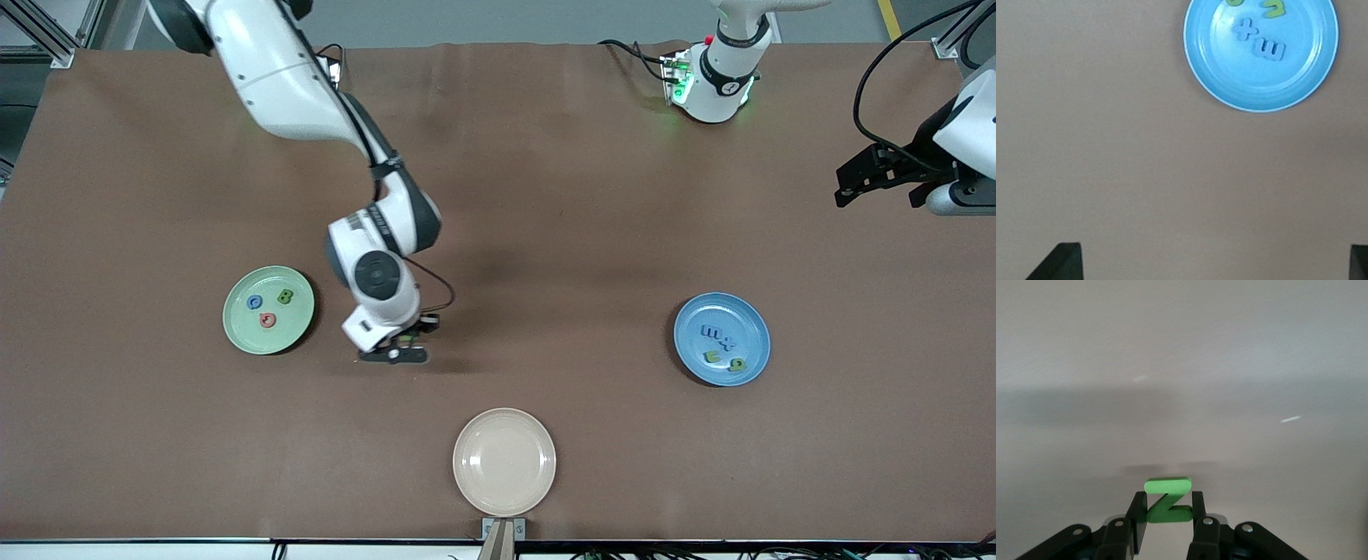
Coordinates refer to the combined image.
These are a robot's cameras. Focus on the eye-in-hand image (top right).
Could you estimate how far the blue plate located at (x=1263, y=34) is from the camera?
About 58.3 cm
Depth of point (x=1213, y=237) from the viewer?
About 67.1 cm
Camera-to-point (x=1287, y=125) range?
About 61.5 cm
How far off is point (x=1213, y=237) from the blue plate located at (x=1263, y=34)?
About 29.8 cm
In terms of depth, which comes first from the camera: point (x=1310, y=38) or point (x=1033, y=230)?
Point (x=1310, y=38)
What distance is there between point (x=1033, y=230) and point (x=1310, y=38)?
About 48.3 cm
